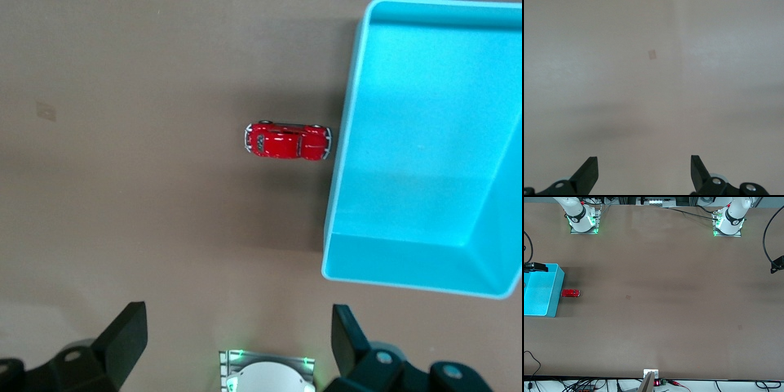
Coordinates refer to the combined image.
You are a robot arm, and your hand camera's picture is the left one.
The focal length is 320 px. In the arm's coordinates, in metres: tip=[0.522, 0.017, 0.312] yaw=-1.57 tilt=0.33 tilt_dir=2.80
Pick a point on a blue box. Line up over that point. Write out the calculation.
Blue box: pixel (424, 147)
Going straight down, the gripper lands at: (275, 155)
Error right in the picture ≈ 0.202 m
Error up in the picture ≈ 0.004 m
Picture right, in the arm's axes = (cos(yaw), sin(yaw)) = (cos(-1.57), sin(-1.57)) = (0.001, -1.000)
Picture up, in the arm's axes = (-sin(yaw), cos(yaw)) = (1.000, 0.001)
Move = error right × picture right + error up × picture up = 0.202 × (0.001, -1.000) + 0.004 × (1.000, 0.001) = (0.004, -0.202) m
New position = tip + move = (0.522, 0.017) + (0.004, -0.202) = (0.526, -0.185) m
Length of the move = √(0.004² + (-0.202)²) = 0.202 m
Lined up to begin with (within 0.02 m)? 0.202 ≥ 0.02, so no
